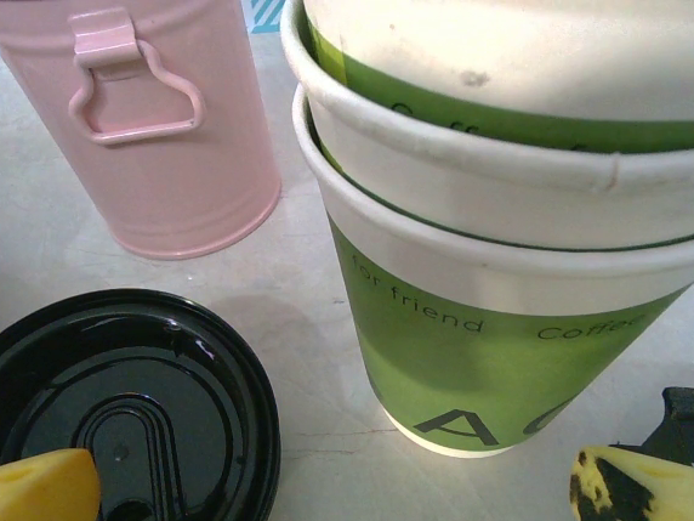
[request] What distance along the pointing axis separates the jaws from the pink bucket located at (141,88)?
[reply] About 10.4 centimeters
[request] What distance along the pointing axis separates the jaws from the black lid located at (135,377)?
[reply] About 5.5 centimeters
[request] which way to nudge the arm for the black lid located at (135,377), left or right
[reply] Left
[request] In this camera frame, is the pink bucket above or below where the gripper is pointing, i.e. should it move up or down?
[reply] Up
